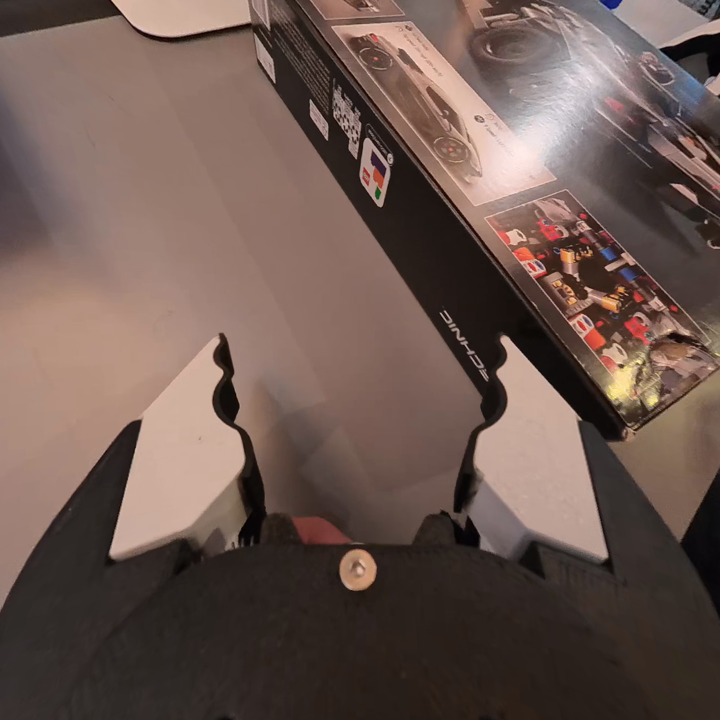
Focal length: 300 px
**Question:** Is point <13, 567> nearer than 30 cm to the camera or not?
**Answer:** Yes

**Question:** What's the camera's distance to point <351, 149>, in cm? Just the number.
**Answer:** 19.6

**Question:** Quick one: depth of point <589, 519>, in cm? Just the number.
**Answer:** 6.0

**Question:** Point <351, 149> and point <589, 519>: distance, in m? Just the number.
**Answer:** 0.222

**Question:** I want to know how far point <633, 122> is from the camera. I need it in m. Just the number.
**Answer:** 0.196

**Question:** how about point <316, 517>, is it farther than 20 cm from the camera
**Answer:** No

